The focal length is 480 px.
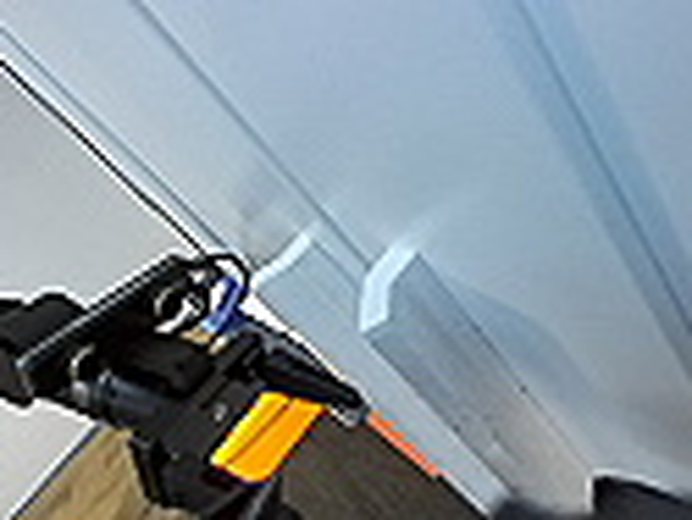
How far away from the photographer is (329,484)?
1546mm

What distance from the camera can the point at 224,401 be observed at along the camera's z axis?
0.296 m

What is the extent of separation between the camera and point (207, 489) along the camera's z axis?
0.256 m

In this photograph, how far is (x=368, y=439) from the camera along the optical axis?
157.7 cm

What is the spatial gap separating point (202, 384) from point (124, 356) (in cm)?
4.7

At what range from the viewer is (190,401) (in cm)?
27.9

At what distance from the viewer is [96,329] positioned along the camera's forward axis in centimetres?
27.8

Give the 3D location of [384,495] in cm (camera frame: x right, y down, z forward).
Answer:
(11.3, 68.0, 138.7)

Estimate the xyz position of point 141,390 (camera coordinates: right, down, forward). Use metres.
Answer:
(-0.118, 0.075, 0.282)

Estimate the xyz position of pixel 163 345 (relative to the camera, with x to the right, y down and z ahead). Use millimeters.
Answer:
(-111, 52, 295)

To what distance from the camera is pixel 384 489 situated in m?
1.399

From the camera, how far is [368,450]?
1.550 meters

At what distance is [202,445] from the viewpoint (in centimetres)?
27.4
